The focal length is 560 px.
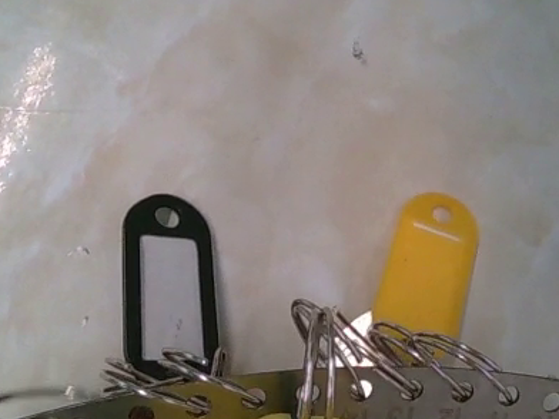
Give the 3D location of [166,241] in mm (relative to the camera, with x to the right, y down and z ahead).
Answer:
(-29, 8, 143)

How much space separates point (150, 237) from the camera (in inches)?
5.61

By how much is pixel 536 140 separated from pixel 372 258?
0.211 ft

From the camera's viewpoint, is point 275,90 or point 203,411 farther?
point 275,90

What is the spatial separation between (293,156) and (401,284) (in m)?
0.045

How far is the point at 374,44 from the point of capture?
166 mm

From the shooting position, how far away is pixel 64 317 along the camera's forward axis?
135 millimetres

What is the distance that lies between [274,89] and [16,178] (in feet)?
0.232

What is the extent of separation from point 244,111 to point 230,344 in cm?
6.2

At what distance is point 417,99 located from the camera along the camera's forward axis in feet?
0.536

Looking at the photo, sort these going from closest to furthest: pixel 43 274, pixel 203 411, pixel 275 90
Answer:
pixel 203 411, pixel 43 274, pixel 275 90

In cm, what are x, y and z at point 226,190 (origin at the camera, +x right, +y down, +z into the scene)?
(-1.4, -0.5, 14.9)

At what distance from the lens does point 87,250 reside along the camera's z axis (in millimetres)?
140

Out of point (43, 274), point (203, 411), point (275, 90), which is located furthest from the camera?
point (275, 90)

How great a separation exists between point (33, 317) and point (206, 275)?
42 millimetres

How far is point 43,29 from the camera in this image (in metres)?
0.153

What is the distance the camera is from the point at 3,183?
5.55 inches

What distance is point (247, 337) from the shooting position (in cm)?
14.0

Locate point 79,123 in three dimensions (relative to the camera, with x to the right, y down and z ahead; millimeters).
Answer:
(-52, -22, 148)

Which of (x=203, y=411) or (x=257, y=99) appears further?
(x=257, y=99)

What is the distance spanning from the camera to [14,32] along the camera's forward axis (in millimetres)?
151

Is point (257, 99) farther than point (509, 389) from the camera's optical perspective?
Yes

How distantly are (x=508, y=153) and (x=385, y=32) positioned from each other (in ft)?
0.167
